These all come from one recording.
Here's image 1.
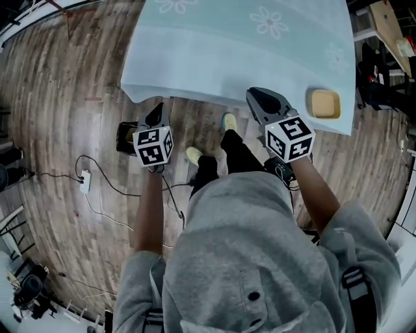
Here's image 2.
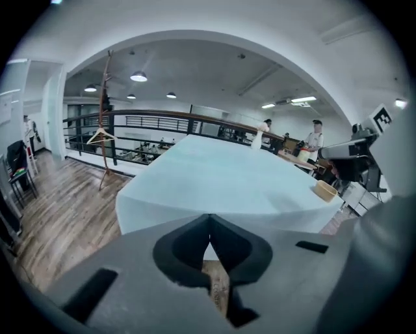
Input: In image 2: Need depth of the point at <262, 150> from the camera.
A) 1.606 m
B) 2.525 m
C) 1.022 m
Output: C) 1.022 m
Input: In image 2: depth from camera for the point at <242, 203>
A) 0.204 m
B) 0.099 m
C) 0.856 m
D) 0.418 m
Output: A) 0.204 m
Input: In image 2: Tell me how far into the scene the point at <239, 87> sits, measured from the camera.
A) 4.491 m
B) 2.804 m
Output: A) 4.491 m
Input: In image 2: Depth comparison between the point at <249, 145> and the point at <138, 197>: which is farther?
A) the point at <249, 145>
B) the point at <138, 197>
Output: A) the point at <249, 145>
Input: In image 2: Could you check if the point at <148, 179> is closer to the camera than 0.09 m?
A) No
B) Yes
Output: A) No
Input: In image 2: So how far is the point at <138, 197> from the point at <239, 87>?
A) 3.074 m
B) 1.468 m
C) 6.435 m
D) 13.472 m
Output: C) 6.435 m
